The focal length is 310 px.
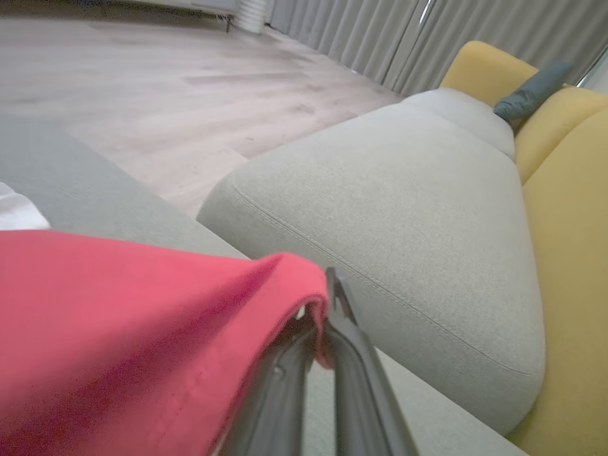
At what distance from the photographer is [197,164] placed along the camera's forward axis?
1.09 meters

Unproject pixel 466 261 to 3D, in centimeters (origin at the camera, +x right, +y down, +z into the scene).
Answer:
(24.9, 5.1, 46.4)

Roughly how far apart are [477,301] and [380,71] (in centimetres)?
341.6

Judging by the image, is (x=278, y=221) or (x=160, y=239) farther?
(x=278, y=221)

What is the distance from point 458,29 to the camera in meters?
2.87

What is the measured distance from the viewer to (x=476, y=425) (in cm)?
26.4

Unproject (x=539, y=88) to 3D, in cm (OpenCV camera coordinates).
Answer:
(130.6, -77.9, 170.3)

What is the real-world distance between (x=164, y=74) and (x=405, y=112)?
1213mm

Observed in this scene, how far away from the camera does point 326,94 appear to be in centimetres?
232.4

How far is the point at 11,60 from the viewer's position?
4.071 ft

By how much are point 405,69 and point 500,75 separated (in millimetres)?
1315

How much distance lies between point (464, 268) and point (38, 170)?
52.9cm

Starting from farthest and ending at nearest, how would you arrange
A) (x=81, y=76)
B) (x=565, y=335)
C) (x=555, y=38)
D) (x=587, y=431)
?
(x=555, y=38)
(x=81, y=76)
(x=565, y=335)
(x=587, y=431)

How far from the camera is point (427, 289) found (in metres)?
0.40

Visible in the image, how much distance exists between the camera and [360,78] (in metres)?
3.19

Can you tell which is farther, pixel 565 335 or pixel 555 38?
pixel 555 38

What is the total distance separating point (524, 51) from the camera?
8.788 ft

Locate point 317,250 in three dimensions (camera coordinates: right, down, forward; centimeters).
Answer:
(1.9, 3.1, 42.3)

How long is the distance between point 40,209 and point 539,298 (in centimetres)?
67.8

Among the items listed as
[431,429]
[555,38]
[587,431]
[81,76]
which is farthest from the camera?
[555,38]

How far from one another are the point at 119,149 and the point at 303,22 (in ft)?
10.55

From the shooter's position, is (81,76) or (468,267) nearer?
(468,267)

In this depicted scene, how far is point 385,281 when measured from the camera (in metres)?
0.40
